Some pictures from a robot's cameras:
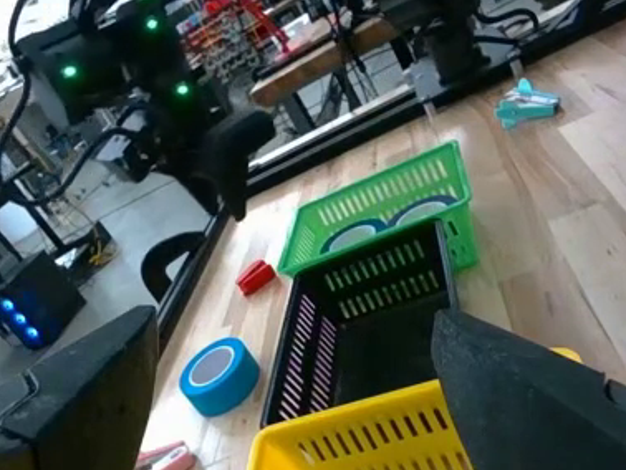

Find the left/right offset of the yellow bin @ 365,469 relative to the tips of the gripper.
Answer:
right 46 millimeters
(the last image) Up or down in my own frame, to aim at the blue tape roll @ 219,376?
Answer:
down
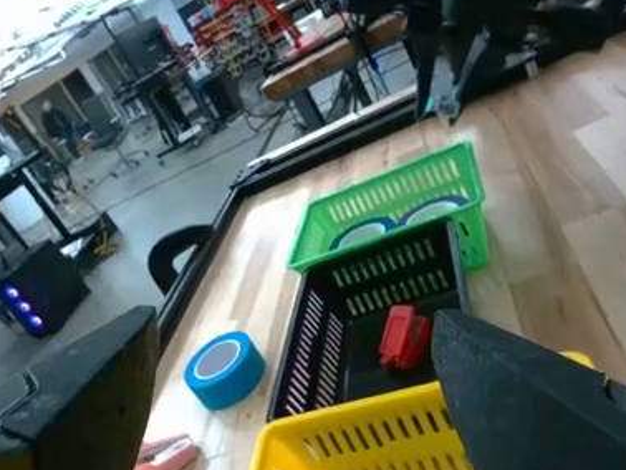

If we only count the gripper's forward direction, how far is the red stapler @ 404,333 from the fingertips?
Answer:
approximately 205 millimeters
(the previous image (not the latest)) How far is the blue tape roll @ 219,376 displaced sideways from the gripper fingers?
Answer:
left 36 millimeters
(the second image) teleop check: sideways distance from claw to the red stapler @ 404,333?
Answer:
right 85 millimeters
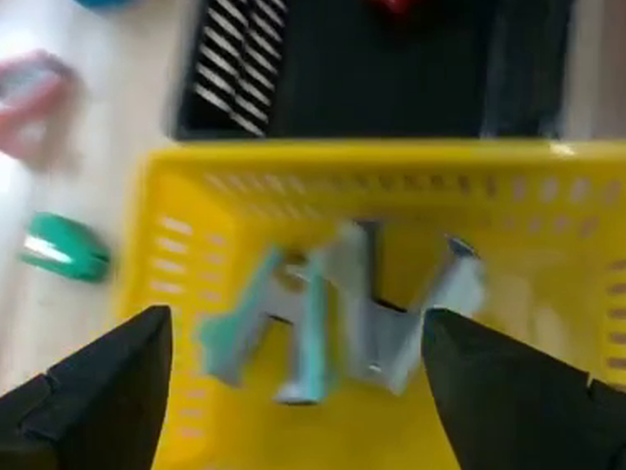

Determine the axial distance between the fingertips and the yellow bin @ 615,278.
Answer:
approximately 53 millimeters
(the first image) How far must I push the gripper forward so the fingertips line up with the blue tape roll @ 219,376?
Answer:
approximately 254 millimeters
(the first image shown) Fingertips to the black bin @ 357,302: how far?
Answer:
approximately 303 millimeters
